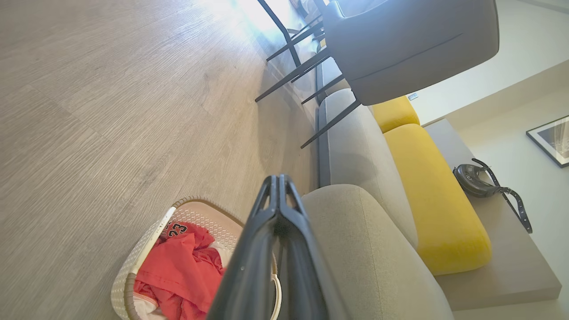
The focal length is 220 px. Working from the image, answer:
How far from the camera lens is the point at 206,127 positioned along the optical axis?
0.75 m

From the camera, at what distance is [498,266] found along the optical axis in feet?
4.48

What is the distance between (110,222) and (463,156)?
248.6 centimetres

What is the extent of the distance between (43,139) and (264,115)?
819 millimetres

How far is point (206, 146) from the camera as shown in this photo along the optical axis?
0.71 metres

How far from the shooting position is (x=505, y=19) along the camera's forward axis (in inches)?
95.99

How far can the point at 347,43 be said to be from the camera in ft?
2.96

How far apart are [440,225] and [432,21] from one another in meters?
1.20

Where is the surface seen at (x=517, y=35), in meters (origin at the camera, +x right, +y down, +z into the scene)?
(2.559, -1.272, 2.193)

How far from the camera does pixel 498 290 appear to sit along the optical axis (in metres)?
1.28

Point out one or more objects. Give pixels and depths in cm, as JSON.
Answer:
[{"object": "wooden floor", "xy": [239, 15], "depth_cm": 139.7}]

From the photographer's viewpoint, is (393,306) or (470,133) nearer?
(393,306)

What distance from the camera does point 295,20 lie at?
2.56m

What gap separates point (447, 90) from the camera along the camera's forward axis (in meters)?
2.37

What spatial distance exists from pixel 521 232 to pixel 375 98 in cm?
149.1

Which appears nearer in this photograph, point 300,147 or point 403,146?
point 300,147

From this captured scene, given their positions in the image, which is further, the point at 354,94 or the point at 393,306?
the point at 354,94

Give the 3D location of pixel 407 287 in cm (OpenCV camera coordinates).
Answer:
(32.6, 35.5, 54.9)
